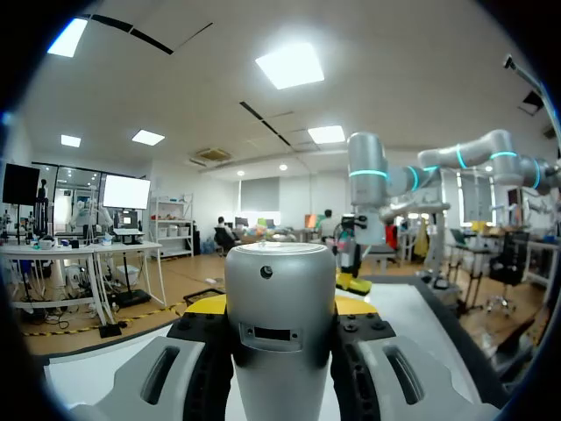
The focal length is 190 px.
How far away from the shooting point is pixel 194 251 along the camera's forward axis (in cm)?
479.3

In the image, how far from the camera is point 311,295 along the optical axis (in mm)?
69

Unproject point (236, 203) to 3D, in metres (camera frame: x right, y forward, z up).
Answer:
(-1.640, 6.117, 0.478)

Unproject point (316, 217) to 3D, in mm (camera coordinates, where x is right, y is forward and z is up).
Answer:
(851, 5038, 4)

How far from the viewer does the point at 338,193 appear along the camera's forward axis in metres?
5.027

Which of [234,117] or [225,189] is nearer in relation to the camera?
[234,117]

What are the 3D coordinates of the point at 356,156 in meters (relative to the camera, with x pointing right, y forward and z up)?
(0.176, 0.418, 0.150)

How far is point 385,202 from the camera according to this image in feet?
1.333

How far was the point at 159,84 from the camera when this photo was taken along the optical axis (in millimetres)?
1461

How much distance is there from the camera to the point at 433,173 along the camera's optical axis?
574 millimetres

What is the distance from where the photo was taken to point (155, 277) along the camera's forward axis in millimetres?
2499

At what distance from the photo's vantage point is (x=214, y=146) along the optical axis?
11.967ft

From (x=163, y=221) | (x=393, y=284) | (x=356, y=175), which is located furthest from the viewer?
(x=163, y=221)

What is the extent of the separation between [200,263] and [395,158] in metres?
5.247

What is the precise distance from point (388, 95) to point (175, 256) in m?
5.632

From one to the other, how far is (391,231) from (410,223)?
135.7 centimetres

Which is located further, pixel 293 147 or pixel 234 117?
pixel 293 147

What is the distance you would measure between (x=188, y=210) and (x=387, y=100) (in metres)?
5.326

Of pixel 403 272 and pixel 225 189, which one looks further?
pixel 225 189

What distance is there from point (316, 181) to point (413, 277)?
4754 millimetres

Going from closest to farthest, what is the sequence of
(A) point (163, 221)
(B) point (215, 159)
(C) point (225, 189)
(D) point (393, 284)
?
(D) point (393, 284), (A) point (163, 221), (B) point (215, 159), (C) point (225, 189)

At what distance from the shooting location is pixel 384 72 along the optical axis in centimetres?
138.4

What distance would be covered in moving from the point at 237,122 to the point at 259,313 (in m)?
3.248
